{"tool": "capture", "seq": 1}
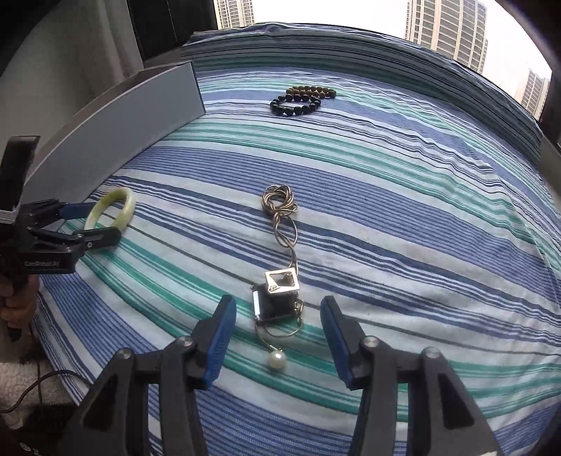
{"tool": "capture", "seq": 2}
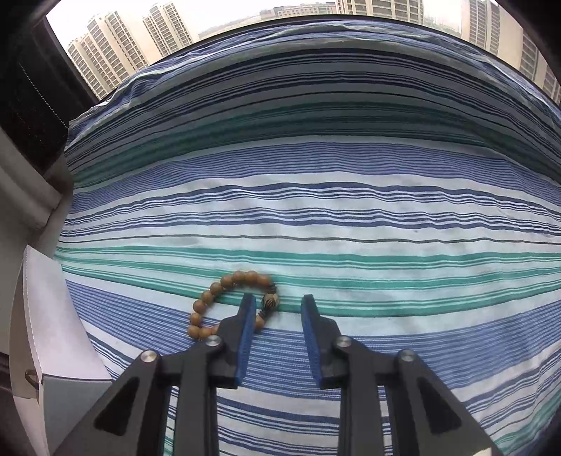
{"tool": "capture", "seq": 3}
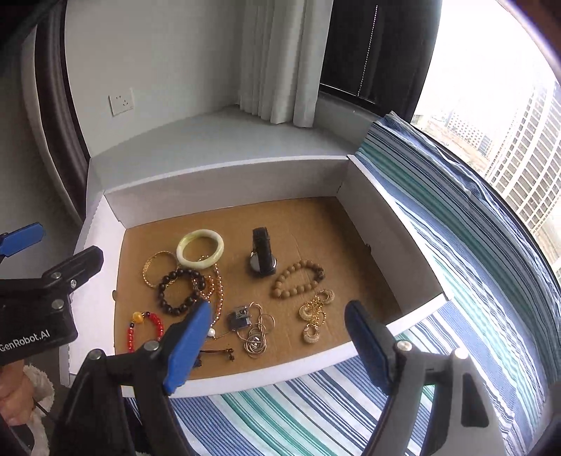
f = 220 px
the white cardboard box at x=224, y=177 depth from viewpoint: 329 mm.
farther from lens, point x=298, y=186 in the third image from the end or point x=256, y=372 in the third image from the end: Point x=298, y=186 in the third image from the end.
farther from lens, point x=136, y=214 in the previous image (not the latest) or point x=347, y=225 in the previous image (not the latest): Point x=136, y=214 in the previous image (not the latest).
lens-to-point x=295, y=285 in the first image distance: 131 mm.
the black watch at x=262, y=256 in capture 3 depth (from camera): 282 mm.
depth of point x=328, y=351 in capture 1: 121 mm.
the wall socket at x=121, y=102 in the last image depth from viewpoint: 490 mm.
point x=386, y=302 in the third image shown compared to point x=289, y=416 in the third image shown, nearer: Point x=289, y=416 in the third image shown.
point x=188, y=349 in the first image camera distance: 72 mm.
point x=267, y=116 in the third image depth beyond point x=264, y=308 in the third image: 401 mm.
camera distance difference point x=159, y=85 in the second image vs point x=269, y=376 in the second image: 52 mm.
